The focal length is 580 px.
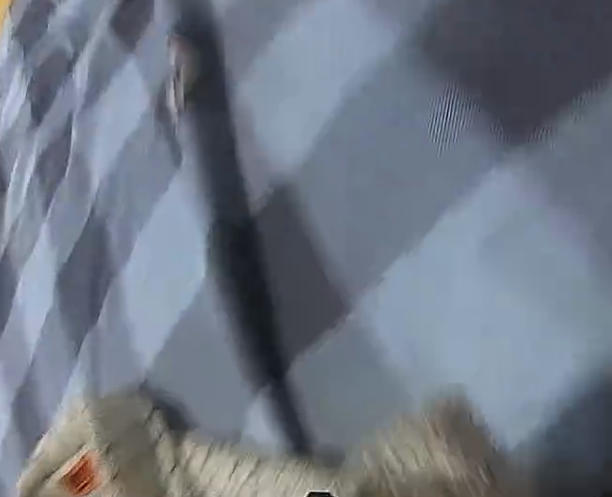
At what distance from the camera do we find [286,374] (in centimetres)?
23.6

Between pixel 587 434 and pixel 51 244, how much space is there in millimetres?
436

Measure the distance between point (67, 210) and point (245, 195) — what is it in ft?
0.77

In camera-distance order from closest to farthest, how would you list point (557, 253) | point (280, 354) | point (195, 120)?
point (557, 253) → point (280, 354) → point (195, 120)

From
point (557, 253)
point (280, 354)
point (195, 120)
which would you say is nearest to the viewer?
point (557, 253)

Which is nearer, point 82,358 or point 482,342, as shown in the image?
point 482,342

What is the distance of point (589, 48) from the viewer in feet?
0.57

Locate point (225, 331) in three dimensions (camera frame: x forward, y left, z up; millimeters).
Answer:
(270, 38, -38)

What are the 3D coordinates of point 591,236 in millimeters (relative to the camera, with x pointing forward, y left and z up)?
(158, -84, 6)

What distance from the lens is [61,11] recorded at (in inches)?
23.48

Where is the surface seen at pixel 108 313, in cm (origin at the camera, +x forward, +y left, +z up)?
(35.5, 12.8, -3.6)

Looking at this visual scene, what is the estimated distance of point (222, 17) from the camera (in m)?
0.34

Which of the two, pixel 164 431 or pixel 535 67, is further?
pixel 164 431

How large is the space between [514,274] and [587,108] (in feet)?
0.20

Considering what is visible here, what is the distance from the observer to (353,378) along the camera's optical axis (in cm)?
20.9

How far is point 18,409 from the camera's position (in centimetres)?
47.8

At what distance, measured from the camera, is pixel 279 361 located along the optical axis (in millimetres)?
241

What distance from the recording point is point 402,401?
191 mm

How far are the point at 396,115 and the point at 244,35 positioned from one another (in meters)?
0.14

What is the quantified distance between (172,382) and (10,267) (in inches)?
13.63

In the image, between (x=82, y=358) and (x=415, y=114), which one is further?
(x=82, y=358)

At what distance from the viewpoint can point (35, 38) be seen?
2.078ft
